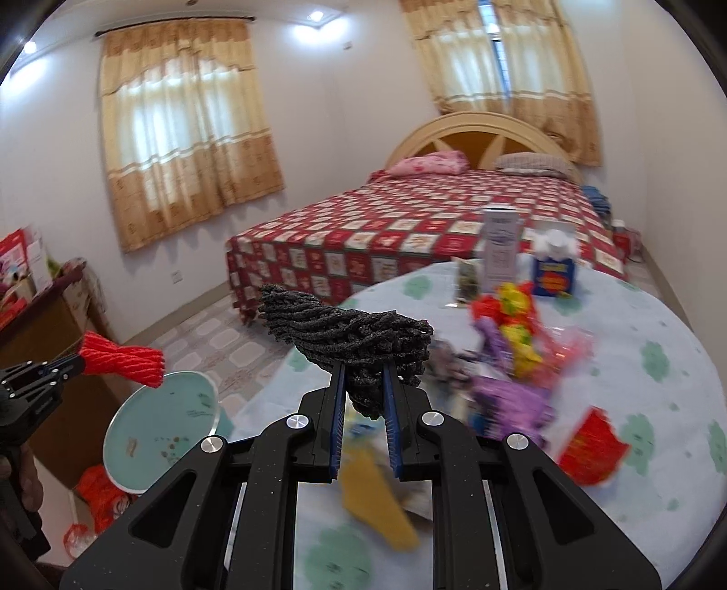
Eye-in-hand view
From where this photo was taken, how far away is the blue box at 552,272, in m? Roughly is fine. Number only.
0.34
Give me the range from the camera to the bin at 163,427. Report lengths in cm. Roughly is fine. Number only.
36
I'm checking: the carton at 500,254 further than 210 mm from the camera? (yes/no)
Yes
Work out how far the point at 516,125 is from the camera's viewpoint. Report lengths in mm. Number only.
1739
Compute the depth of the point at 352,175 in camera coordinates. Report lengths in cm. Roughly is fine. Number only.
303
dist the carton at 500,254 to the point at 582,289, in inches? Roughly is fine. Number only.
6
